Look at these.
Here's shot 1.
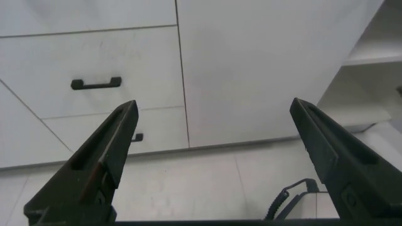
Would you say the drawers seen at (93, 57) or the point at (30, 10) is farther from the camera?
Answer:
drawers seen at (93, 57)
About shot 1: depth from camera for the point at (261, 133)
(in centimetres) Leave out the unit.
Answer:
69.3
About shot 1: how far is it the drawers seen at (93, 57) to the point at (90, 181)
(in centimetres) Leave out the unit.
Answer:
38.6
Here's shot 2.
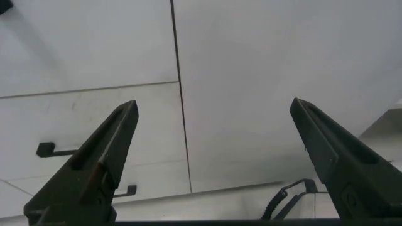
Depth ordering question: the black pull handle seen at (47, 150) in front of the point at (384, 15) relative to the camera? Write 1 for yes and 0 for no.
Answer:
0
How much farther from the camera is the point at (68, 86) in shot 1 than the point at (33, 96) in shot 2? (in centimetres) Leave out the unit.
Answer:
19.7
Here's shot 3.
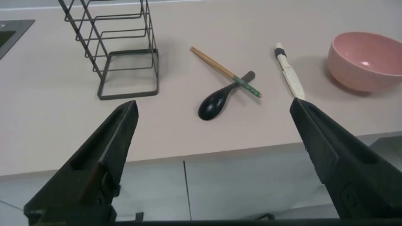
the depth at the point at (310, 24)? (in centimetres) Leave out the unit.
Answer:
62.8
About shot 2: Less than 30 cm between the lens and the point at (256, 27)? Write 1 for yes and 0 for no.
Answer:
1
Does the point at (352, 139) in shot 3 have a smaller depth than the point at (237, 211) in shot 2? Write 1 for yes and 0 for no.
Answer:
1
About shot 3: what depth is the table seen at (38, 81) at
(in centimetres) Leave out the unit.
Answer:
41.4
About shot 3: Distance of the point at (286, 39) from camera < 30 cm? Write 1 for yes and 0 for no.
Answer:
0
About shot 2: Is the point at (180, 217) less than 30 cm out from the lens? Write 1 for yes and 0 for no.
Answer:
0
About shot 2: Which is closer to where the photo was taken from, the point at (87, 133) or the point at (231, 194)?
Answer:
point at (87, 133)
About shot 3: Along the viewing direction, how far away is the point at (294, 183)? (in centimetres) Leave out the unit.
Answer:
58.1
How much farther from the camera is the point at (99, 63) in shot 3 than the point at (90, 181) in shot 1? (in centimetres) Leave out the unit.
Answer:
37.9
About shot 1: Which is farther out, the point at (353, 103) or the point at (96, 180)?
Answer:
point at (353, 103)
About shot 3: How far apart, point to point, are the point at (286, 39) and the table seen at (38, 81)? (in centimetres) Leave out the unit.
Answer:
60.4
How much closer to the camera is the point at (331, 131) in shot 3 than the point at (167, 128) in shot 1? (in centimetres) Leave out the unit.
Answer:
51.2
